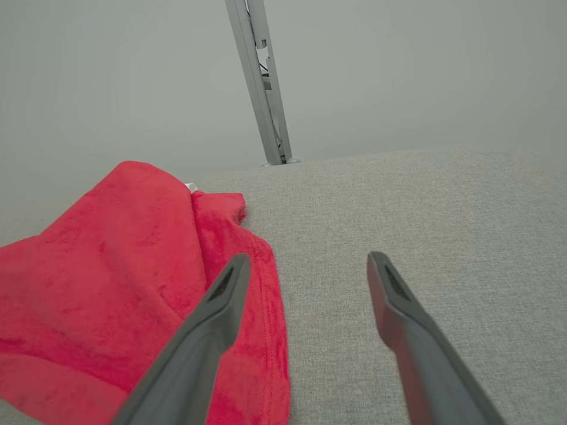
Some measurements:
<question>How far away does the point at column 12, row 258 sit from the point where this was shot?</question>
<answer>275 mm</answer>
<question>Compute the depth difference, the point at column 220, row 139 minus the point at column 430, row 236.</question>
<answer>482 mm</answer>
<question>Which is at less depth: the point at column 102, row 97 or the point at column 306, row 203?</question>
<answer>The point at column 306, row 203</answer>
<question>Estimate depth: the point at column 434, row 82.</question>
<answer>623 mm</answer>
